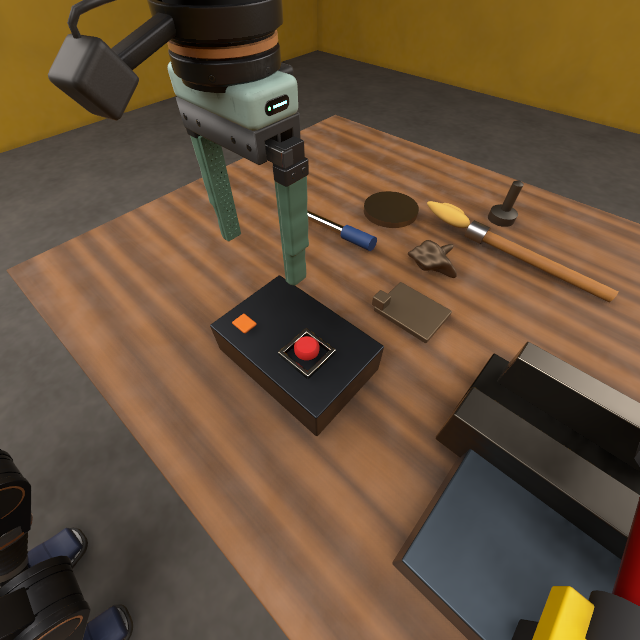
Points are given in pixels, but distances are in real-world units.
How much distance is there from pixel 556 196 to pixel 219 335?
71.7cm

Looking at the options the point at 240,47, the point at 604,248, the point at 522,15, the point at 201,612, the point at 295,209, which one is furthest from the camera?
the point at 522,15

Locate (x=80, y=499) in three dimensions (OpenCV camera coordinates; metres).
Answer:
(-0.743, 0.557, 1.048)

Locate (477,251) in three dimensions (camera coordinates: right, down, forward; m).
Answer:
(0.272, -0.118, 0.584)

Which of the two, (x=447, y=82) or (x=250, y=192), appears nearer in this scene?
(x=250, y=192)

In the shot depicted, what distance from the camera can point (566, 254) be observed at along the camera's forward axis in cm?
57.9

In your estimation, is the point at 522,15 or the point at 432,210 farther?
the point at 522,15

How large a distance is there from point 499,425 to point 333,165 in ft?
2.151

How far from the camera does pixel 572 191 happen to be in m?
2.110

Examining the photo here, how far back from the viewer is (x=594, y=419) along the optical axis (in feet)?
1.129

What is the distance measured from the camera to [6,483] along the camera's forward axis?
0.650 m

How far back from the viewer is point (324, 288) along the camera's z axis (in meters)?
0.531

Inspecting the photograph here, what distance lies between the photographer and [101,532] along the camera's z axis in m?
0.994

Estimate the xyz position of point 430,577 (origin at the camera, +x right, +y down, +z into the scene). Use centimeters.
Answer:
(8.7, 20.4, 26.7)

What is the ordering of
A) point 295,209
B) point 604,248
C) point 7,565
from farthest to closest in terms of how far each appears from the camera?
point 7,565 → point 604,248 → point 295,209

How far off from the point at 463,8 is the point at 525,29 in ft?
1.850

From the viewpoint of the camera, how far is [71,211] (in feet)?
6.538

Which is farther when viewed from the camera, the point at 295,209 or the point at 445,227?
the point at 445,227

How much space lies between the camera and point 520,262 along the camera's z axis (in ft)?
1.858

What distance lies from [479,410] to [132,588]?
1096mm

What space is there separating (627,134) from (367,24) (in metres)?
2.612

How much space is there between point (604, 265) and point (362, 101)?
3085mm

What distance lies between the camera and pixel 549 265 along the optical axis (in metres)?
0.534
